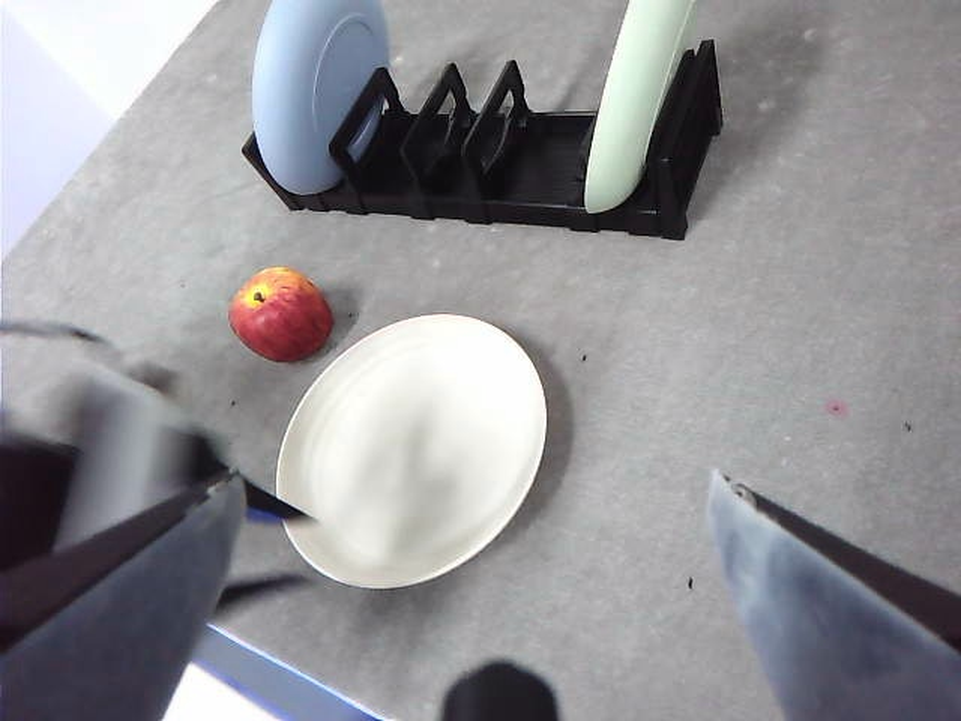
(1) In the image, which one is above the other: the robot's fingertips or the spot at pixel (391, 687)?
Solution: the robot's fingertips
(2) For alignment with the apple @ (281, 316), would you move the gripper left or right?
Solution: left
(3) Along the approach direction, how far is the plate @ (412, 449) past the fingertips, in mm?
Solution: 312
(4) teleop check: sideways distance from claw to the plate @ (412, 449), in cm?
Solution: left by 5.7
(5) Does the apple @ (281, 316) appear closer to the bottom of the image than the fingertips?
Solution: no
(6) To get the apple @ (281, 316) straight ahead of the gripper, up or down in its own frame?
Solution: down
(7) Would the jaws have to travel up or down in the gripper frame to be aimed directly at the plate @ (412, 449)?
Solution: down
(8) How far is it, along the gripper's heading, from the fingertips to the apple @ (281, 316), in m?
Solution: 0.385
